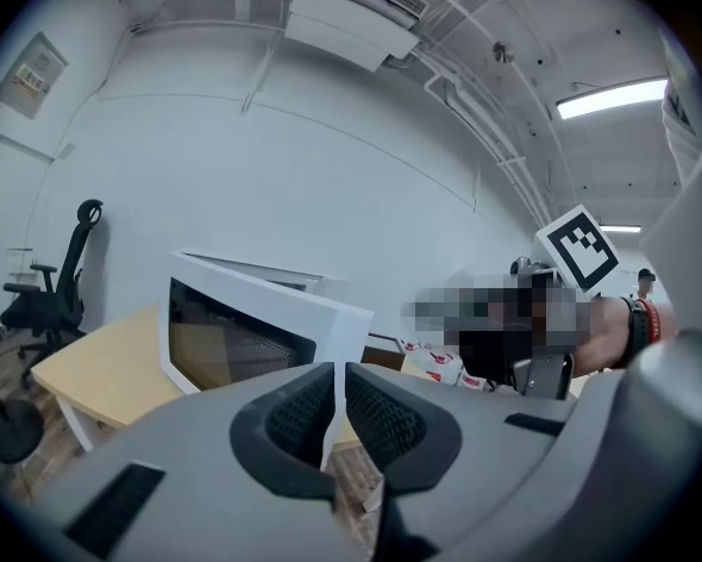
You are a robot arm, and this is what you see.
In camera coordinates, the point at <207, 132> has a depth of 0.9 m.
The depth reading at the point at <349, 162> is 1.4 m.
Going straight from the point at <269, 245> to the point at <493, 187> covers 3.4 m.
